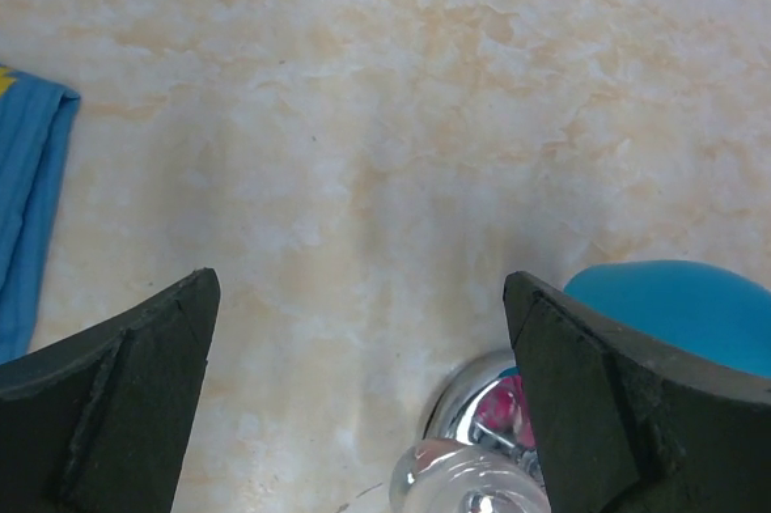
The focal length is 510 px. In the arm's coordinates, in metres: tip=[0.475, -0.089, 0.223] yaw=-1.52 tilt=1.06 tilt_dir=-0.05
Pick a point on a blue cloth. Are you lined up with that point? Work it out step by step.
Blue cloth: pixel (1, 119)
Where the gripper would land if it went straight down: (310, 301)
Offset right in the picture ~ -0.185 m
Offset up in the picture ~ 0.103 m
Picture right, in the arm's axes = (cos(yaw), sin(yaw)) = (cos(-1.52), sin(-1.52)) = (0.051, -0.999)
Picture up, in the arm's axes = (-sin(yaw), cos(yaw)) = (0.999, 0.051)
Move = offset right * picture right + offset up * picture up = -0.185 * (0.051, -0.999) + 0.103 * (0.999, 0.051) = (0.093, 0.190) m
Goal = tip + move = (0.475, -0.089) + (0.093, 0.190) = (0.568, 0.101) m
Length of the move = sqrt(0.093**2 + 0.190**2) = 0.212 m
Lined up (within 0.02 m)? 0.212 >= 0.02, so no
